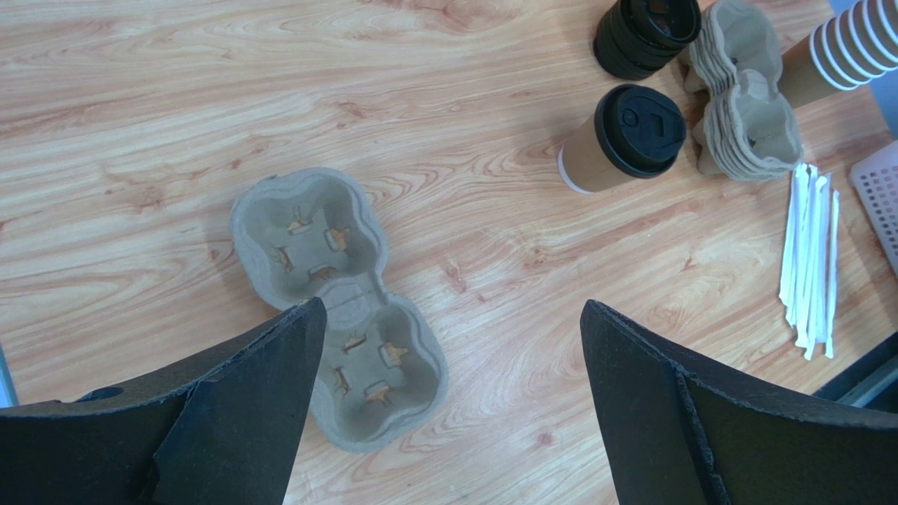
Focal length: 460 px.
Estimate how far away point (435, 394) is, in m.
0.350
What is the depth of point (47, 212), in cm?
32.7
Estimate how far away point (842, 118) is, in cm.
67.8
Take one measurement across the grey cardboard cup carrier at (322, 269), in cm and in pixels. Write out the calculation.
Real size: about 21.4 cm
Opposite edges: (277, 176), (402, 434)
Size in pixels = sqrt((402 - 277)^2 + (434 - 176)^2) = 287 px
